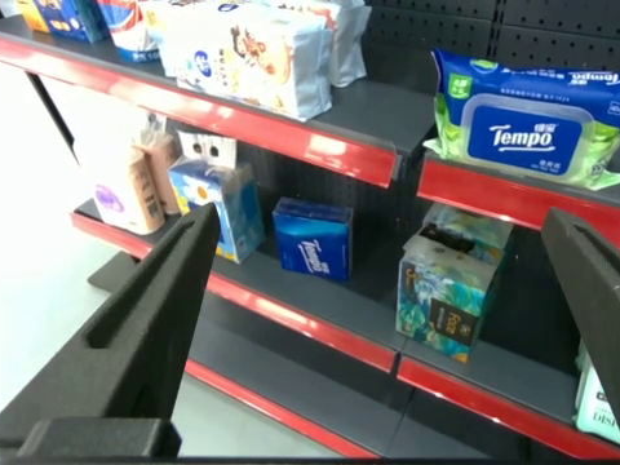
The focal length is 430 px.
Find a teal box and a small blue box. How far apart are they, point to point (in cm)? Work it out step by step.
Teal box: at (448, 284), depth ~ 62.9 cm
Small blue box: at (314, 239), depth ~ 84.0 cm
Offset in the image plane ~ 22.6 cm
Depth offset = 84.0 - 62.9 = 21.1 cm
Total distance = sqrt(offset in the image plane**2 + depth offset**2) = sqrt(22.6**2 + 21.1**2) = 30.9 cm
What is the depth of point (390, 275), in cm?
89.7
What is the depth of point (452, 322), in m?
0.680
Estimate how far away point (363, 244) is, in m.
0.971
